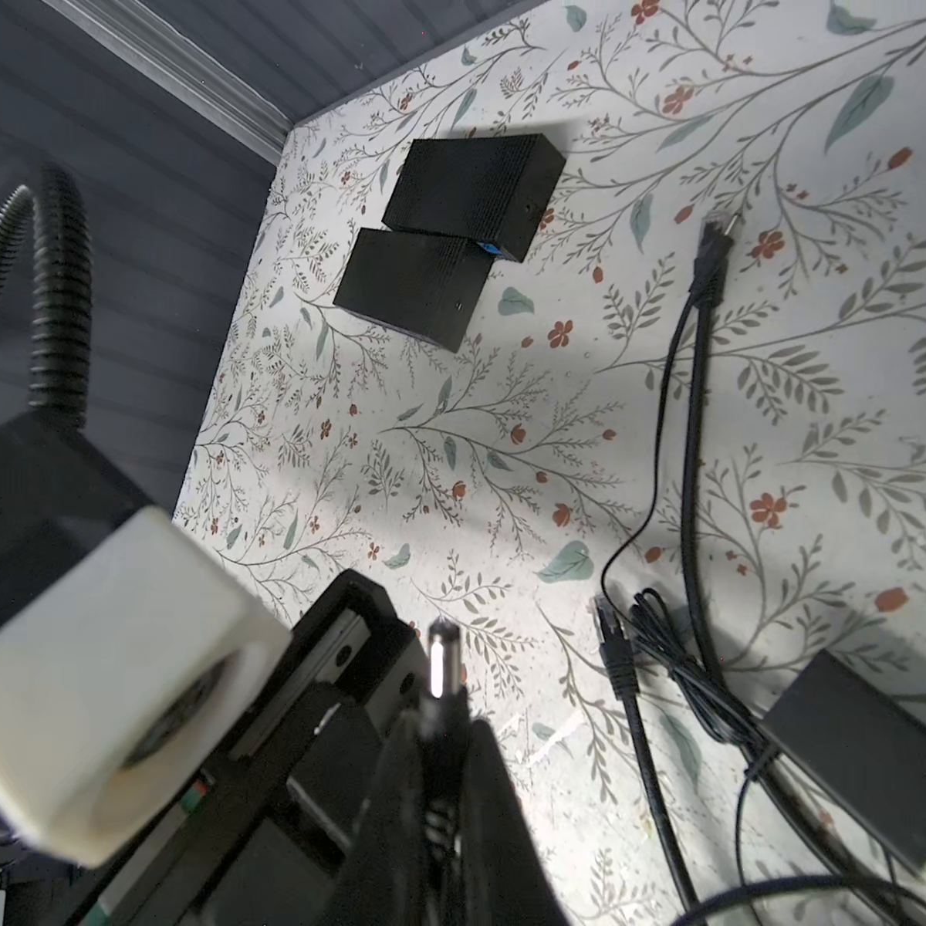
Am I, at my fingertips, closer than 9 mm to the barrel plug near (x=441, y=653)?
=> nope
